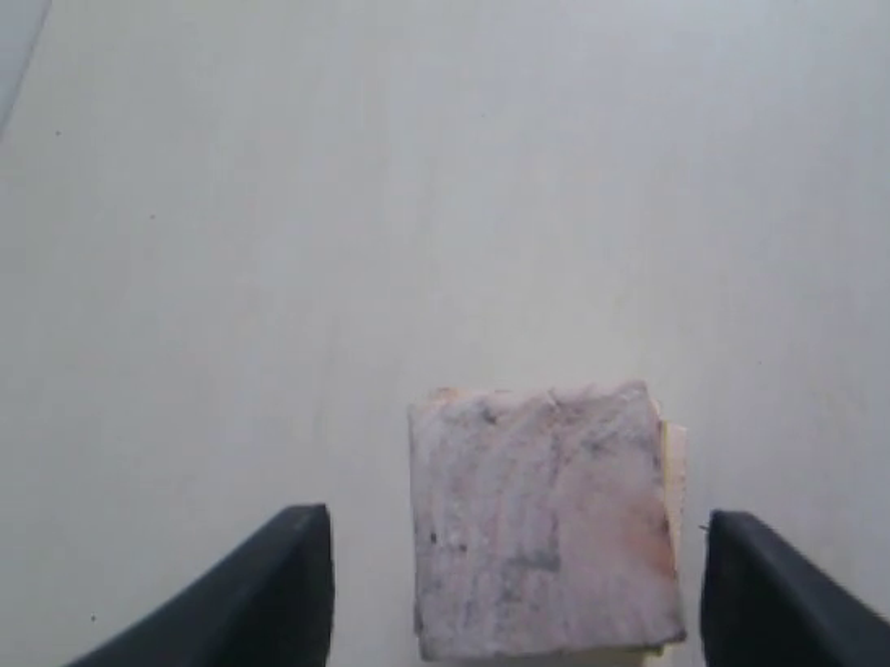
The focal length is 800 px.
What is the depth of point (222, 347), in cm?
38.1
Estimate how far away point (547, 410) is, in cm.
12.7
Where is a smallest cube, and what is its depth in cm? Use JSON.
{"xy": [547, 557], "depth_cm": 12.2}
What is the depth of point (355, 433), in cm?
36.4
